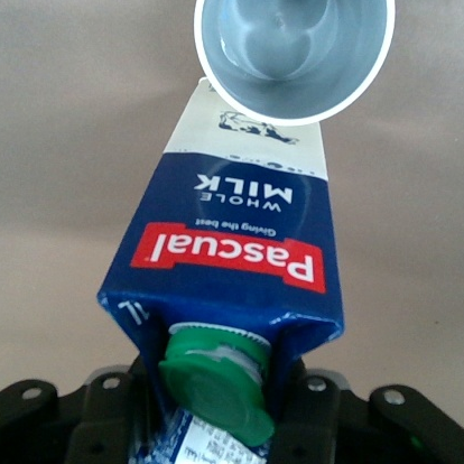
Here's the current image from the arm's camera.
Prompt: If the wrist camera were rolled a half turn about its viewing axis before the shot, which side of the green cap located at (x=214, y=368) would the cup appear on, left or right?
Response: Left.

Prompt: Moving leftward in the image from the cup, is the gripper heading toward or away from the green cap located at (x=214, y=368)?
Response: Toward.

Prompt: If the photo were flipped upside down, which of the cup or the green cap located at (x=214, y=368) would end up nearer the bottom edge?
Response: The cup.

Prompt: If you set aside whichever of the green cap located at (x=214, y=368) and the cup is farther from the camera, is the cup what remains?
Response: No.

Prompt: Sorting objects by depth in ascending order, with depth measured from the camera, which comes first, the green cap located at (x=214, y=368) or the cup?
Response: The green cap.

